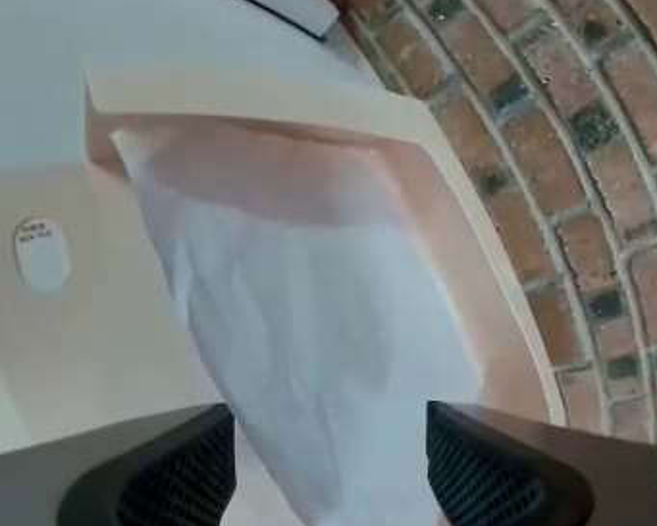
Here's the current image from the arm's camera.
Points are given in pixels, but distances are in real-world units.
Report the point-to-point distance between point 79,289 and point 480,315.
0.265m
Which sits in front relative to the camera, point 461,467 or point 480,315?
point 461,467
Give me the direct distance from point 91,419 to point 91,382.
0.014m
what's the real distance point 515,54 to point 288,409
0.378m
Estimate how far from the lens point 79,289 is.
0.098m
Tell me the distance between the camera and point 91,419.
0.085m
